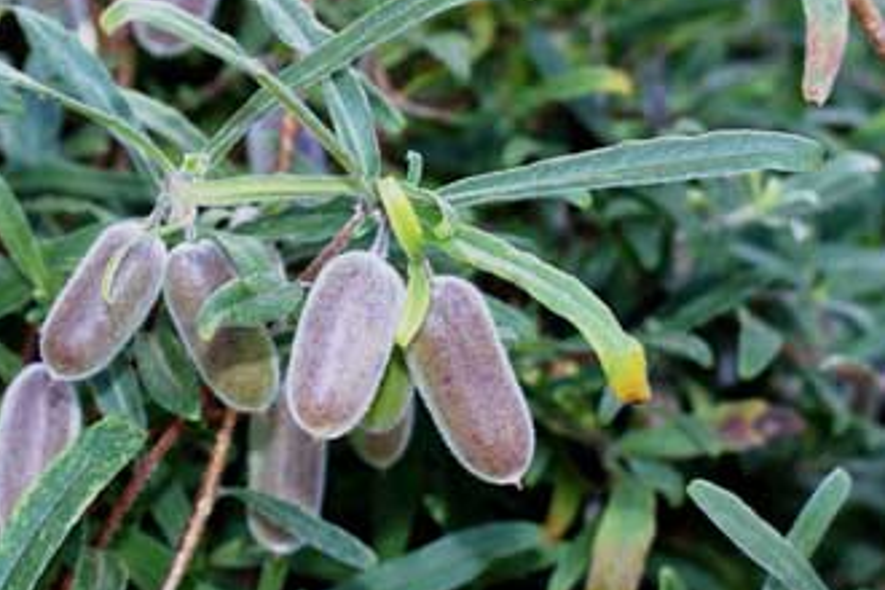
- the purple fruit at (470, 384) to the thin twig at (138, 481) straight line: 51 mm
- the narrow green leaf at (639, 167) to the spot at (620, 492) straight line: 91 mm
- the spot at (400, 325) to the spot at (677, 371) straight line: 129 mm
